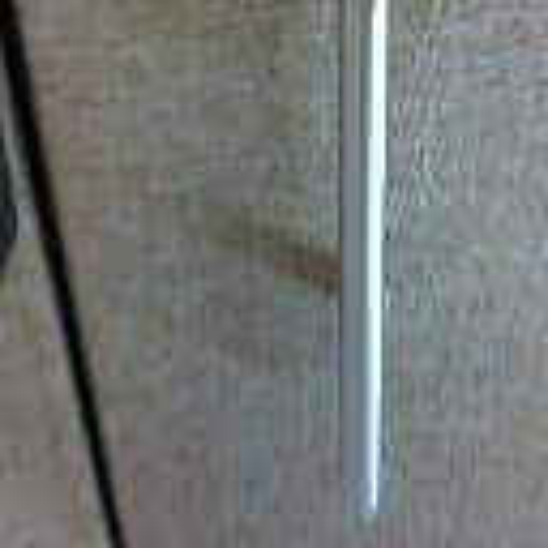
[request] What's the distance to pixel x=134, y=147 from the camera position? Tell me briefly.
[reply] The depth of pixel x=134, y=147 is 6.0 inches.
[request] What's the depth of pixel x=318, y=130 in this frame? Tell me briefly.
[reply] From where the picture was taken, pixel x=318, y=130 is about 5.7 inches away.
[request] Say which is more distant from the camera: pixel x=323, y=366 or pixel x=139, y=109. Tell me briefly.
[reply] Out of pixel x=323, y=366 and pixel x=139, y=109, the one further from the camera is pixel x=323, y=366.
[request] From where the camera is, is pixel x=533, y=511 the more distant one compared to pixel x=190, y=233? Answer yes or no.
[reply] Yes
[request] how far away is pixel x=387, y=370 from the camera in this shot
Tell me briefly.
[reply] From the viewpoint of this photo, pixel x=387, y=370 is 6.7 inches away.
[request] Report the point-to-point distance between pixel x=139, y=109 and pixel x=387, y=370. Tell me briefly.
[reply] Pixel x=139, y=109 and pixel x=387, y=370 sit about 3.8 inches from each other.
